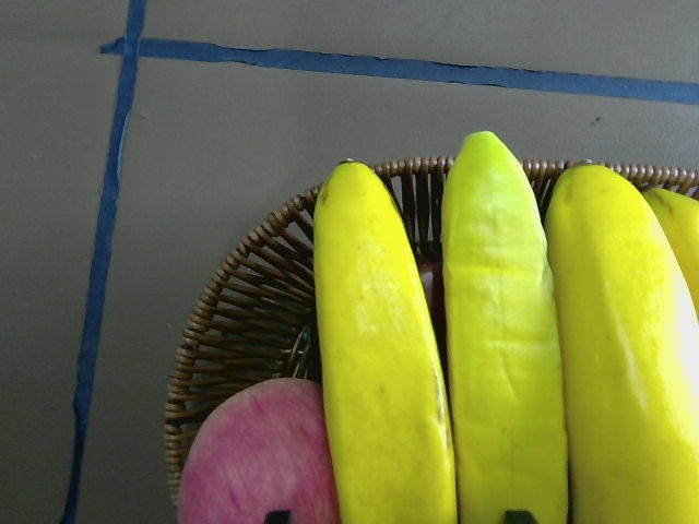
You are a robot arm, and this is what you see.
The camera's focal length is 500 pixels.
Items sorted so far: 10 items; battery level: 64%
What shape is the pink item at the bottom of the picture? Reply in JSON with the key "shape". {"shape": "round"}
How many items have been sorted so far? 10 items
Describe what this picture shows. A brown woven basket holding long yellow fruit-like items and a round pink one sits on a grey-brown surface marked with blue tape.
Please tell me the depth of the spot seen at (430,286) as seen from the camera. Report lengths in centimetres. 16.6
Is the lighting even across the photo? No, the right side of the basket's contents is brightly lit while the inside of the basket is in shadow.
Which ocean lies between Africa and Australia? The Indian Ocean
